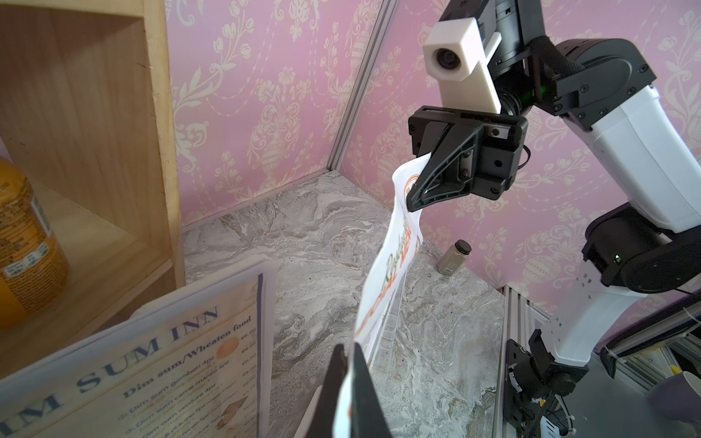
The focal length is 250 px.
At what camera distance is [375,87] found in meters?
0.815

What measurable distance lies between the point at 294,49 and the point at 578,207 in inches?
31.56

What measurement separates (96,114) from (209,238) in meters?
0.395

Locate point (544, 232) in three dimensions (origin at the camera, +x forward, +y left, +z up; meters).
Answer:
(0.705, -0.565, -0.047)

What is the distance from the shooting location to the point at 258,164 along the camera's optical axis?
2.145ft

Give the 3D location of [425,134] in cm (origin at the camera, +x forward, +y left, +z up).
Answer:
(22.8, -7.2, 7.1)

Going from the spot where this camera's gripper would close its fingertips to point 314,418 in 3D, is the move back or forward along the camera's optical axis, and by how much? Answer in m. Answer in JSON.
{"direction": "back", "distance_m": 0.034}

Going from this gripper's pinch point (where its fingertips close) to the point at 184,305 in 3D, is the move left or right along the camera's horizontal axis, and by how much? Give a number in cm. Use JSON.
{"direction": "left", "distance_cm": 10.3}

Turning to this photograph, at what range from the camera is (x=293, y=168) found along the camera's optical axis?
795 mm

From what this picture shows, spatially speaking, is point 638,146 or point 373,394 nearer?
point 373,394

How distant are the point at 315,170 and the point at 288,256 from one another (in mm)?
425

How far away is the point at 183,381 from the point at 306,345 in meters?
0.300

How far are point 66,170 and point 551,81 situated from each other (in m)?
0.477

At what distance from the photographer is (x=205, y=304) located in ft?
0.542

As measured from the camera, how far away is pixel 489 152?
22.3cm

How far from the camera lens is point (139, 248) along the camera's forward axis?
252 mm

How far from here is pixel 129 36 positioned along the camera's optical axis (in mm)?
149

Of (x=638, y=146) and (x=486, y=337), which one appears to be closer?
(x=638, y=146)

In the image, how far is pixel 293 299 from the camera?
0.513 meters

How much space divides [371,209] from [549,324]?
539 mm

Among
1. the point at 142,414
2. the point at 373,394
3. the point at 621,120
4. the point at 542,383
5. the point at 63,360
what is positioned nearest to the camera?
the point at 373,394

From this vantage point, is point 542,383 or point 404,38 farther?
point 404,38

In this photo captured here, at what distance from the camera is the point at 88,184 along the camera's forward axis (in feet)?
0.787

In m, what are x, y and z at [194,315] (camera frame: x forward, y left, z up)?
(0.162, 0.102, -0.062)

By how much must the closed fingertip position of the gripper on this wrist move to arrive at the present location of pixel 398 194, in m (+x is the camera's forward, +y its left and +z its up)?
(0.091, -0.038, 0.065)

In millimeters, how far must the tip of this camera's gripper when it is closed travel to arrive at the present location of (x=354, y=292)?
500

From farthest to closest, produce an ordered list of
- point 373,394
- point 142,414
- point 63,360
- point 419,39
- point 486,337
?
1. point 419,39
2. point 486,337
3. point 142,414
4. point 63,360
5. point 373,394
